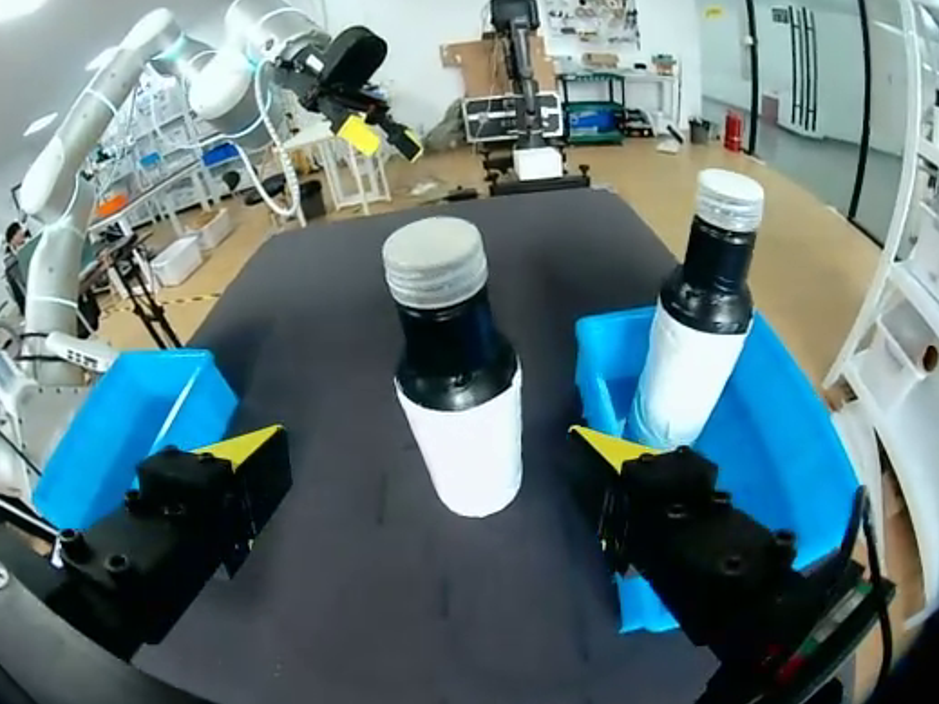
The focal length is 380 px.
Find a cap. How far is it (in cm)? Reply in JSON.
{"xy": [435, 257], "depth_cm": 13.9}
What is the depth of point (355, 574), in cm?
20.9
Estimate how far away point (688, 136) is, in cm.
347.0
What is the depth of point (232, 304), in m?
0.523
